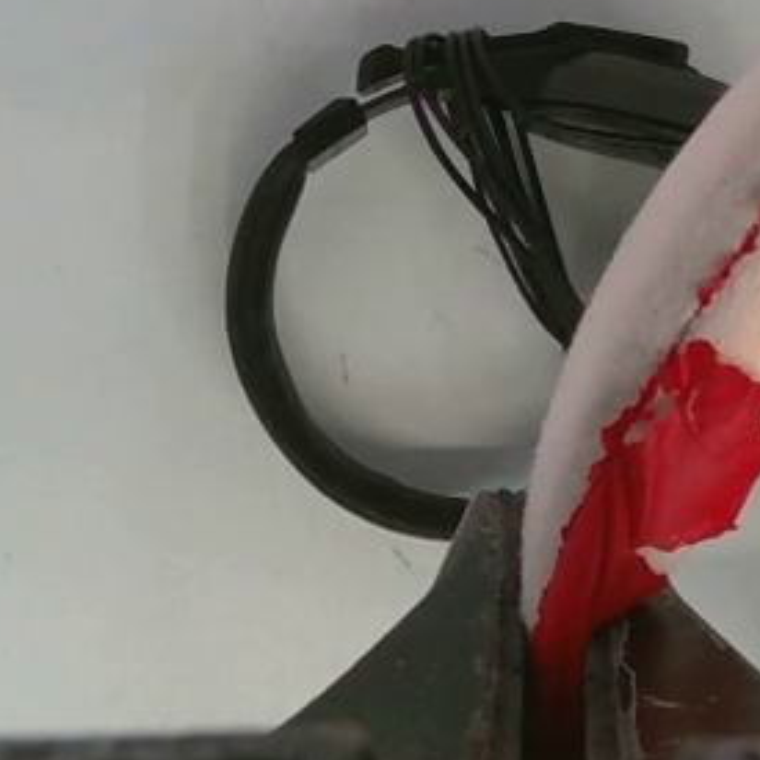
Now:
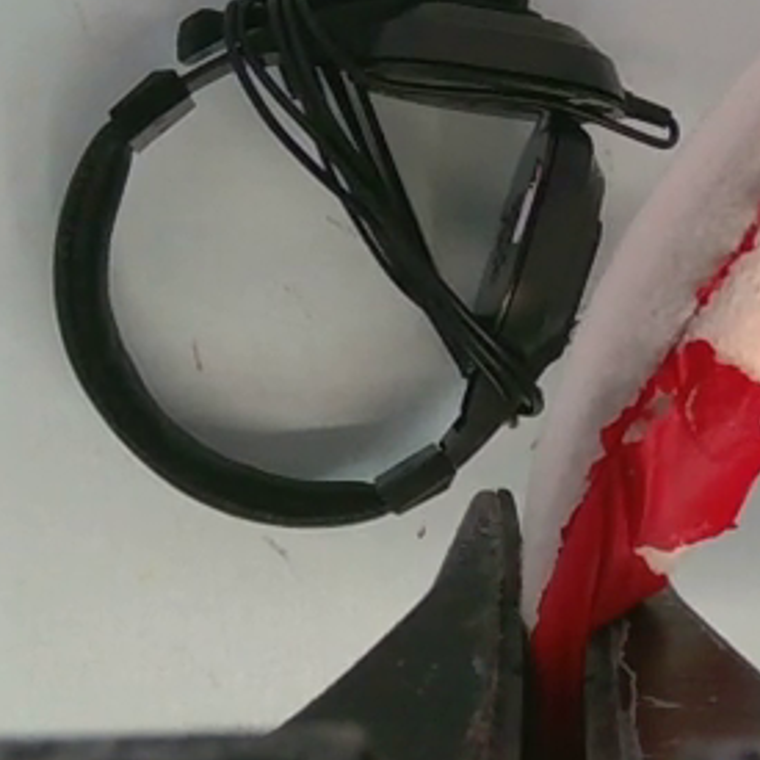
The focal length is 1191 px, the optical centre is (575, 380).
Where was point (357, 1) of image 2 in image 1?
[528, 47]
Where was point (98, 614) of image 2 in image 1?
[232, 604]
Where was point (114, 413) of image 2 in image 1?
[269, 415]
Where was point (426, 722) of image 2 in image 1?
on the gripper
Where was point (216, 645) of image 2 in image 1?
[338, 645]
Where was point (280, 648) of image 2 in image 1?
hidden
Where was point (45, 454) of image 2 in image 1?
[199, 448]
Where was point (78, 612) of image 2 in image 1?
[214, 600]
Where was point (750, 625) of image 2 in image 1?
out of view
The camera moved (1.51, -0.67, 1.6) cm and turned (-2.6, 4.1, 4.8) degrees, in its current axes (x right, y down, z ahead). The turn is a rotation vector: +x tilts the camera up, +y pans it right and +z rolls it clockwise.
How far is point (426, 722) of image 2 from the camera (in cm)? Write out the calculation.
Same point in image 1: it moves with the camera, so can't triangulate
Depth ≈ 7.9 cm
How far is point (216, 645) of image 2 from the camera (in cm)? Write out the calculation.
Same point in image 1: (338, 645)
Lens distortion: small
Without the rotation = (338, 645) rotated by (2.6, -4.1, -4.8) degrees = (272, 615)
Parallax in x = 272 − 216 = 56 px
Pixels from centre = 272 − 575 = -303 px
Depth = (focal length × move right − pixels from centre × move ahead) ÷ parallax = (1191 × 1.51 − (-303) × 1.6) ÷ 56 = (1798.41 − (-484.8)) ÷ 56 = 2283.21 ÷ 56 = 40.8 cm
